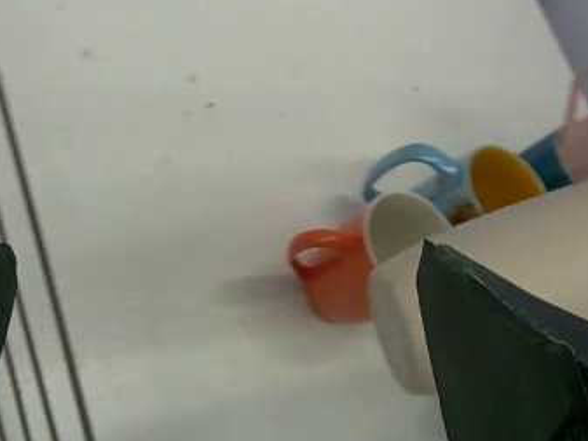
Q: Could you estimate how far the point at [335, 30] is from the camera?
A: Roughly 679 mm from the viewpoint.
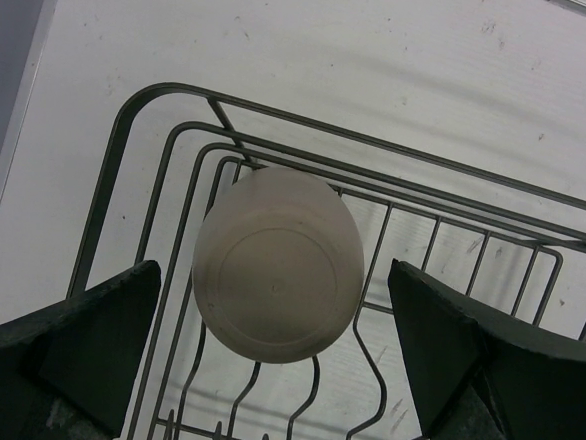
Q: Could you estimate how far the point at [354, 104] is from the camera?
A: Roughly 239 mm from the viewpoint.
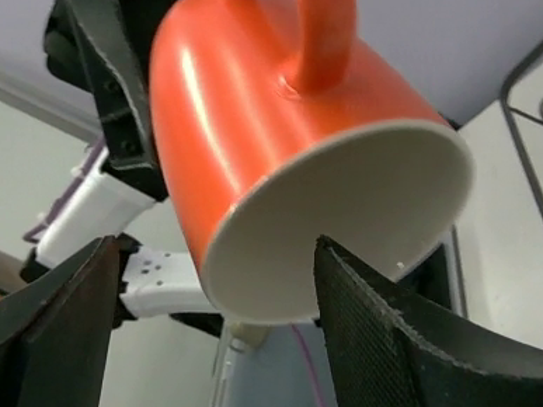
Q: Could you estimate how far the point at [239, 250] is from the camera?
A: Roughly 153 mm from the viewpoint.
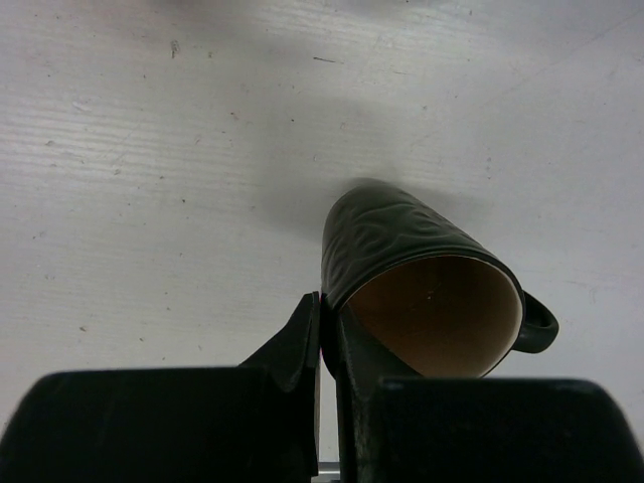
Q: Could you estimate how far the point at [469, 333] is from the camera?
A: Roughly 156 mm from the viewpoint.
